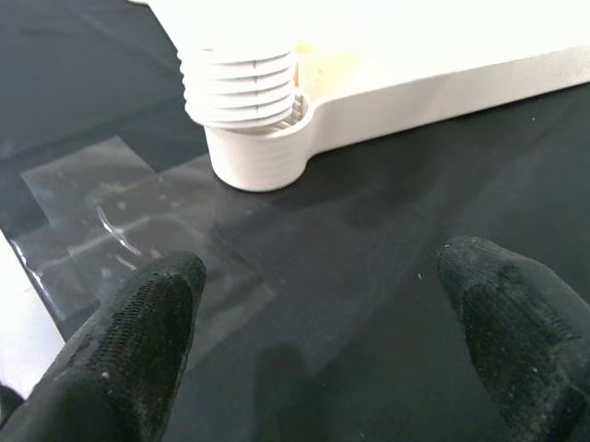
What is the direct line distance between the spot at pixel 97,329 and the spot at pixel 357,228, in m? 0.152 metres.
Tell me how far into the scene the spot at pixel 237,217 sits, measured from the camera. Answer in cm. 20.0 centimetres.
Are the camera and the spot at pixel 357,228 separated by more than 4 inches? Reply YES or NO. YES.
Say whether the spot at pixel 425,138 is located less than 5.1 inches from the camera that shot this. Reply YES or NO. NO.
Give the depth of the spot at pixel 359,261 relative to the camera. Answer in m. 0.188 metres.
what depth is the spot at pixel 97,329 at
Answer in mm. 64 millimetres.
